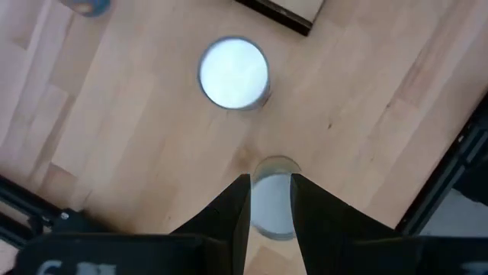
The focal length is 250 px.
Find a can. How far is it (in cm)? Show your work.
Location: (232, 66)
Edges: (233, 36), (233, 109)
Size in pixels = 109 - 36 = 73 px
True size ≈ 6.5 cm
Depth = focal length * true size / size in pixels = 250 * 6.5 / 73 = 22.3 cm
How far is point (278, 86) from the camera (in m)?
0.319
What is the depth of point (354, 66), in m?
0.309
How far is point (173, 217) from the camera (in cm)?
35.6
